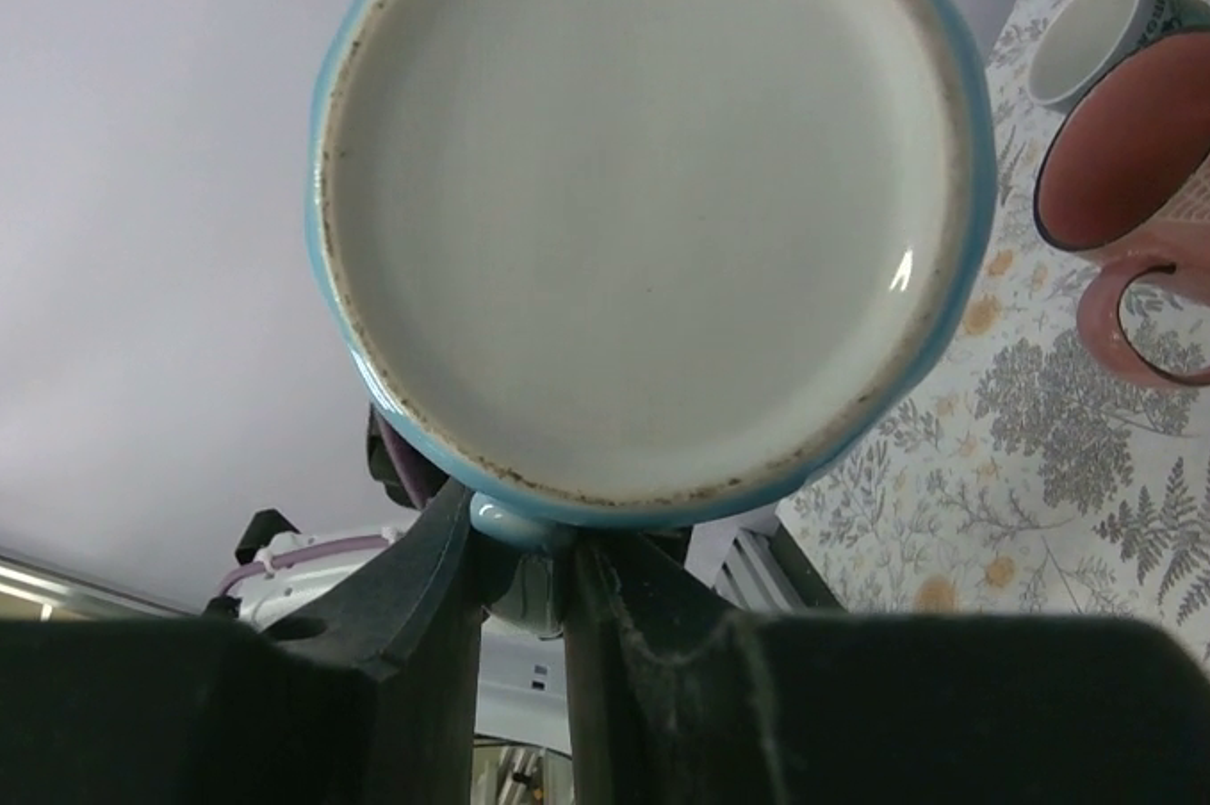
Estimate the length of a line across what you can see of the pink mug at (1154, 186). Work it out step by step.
True size ~ 13.2 cm
Endpoints: (1154, 41), (1154, 385)
Apparent size = 385 - 41 = 344 px
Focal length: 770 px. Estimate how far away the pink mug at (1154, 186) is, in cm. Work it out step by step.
Distance from the camera = focal length * true size / apparent size = 770 * 13.2 / 344 = 29.5 cm
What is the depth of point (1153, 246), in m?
0.274
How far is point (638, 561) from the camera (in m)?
0.094
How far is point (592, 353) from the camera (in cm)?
9.1
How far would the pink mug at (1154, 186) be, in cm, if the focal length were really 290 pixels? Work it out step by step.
Distance from the camera = focal length * true size / apparent size = 290 * 13.2 / 344 = 11.1 cm
